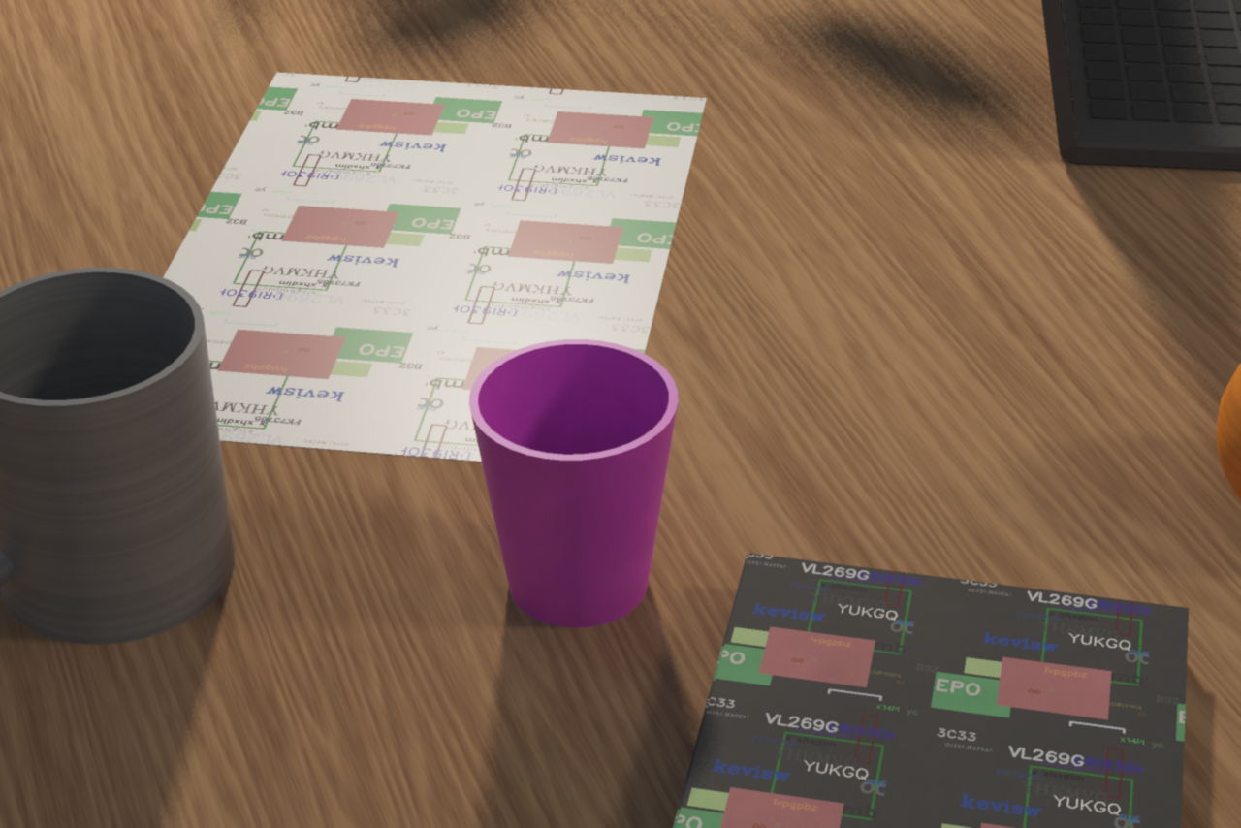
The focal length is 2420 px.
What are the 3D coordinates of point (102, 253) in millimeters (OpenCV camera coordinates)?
(-223, -69, 1043)

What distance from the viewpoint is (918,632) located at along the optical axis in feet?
2.657

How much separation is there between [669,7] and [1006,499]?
1.400 feet

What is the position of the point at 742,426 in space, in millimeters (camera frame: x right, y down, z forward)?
(47, 5, 936)

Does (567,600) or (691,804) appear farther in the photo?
(567,600)

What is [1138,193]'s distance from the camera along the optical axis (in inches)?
42.34

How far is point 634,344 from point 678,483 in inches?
3.70

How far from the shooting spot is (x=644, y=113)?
3.737 ft

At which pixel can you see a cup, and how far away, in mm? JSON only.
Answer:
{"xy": [575, 502], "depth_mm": 798}

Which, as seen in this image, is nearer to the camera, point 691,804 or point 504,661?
point 691,804

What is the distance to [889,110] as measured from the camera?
1.140 m

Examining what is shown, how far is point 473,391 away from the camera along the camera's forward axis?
81.7 cm

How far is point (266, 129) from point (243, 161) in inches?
1.20

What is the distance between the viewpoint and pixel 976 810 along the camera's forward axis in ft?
2.436

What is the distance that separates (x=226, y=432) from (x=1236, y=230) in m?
0.443

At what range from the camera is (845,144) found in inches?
43.84

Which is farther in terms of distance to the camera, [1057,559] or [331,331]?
[331,331]

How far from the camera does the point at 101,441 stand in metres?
0.787
